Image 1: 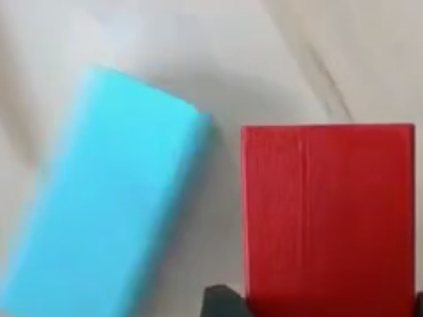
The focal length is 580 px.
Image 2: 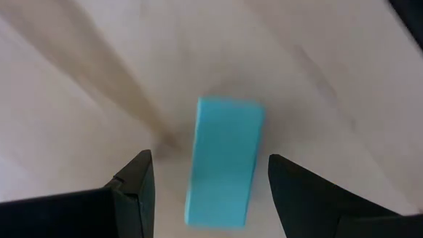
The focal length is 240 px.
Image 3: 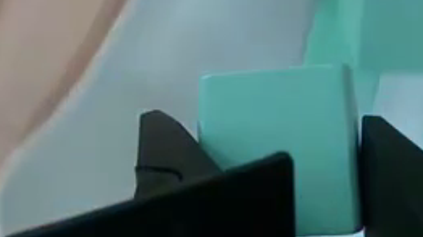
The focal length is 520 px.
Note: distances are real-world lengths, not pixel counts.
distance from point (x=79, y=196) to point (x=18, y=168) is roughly 2.8cm
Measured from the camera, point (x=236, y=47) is 20.8cm away.
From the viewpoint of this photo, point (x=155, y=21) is 21.1cm away.
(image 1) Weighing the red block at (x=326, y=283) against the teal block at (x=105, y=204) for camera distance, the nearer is the red block.
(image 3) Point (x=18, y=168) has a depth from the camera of 24.4cm.
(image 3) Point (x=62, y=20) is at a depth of 21.9cm.
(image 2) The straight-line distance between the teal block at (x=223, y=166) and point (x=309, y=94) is 5.6cm.
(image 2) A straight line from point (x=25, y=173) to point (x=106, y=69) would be 6.5cm long.
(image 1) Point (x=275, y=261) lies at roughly 9.7cm from the camera.
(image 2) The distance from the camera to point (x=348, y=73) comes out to 11.8cm.
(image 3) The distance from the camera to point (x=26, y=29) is 22.3cm.
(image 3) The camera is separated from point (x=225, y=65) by 21.2cm.
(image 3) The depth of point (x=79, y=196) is 24.3cm.
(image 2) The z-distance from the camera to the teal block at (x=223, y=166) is 11.0cm.
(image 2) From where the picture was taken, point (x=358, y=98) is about 12.1cm away.
